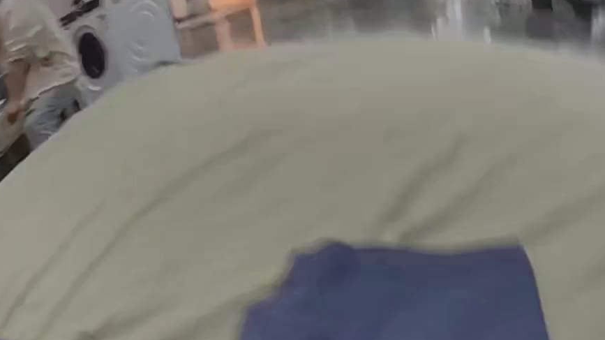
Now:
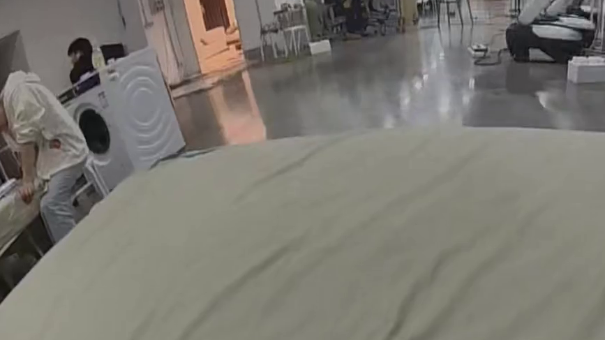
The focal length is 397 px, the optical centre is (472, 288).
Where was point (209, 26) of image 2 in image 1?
out of view
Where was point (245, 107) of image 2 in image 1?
[251, 39]
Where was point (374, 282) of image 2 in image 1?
[370, 164]
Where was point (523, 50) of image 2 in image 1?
[547, 2]
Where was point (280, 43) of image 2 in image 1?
out of view
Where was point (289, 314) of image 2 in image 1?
[256, 197]
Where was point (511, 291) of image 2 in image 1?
[548, 185]
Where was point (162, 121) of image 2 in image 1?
[163, 46]
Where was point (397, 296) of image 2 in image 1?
[398, 180]
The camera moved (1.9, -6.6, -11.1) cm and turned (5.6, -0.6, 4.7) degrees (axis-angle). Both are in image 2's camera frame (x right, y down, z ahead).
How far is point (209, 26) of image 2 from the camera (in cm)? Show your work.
In image 1: out of view, so can't triangulate
Depth by eye: about 549.9 cm
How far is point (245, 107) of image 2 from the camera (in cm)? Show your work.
In image 1: (251, 39)
Lens distortion: too large to triangulate
Depth by eye: about 315.0 cm
